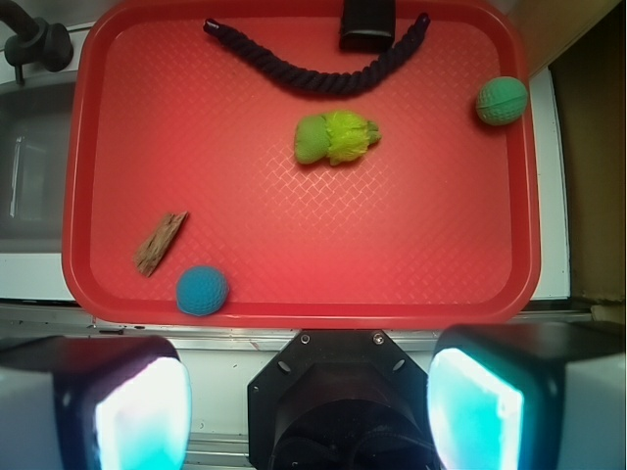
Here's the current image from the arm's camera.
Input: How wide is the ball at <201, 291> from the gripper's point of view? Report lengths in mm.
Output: 42 mm.
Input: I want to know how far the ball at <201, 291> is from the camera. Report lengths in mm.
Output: 254 mm.
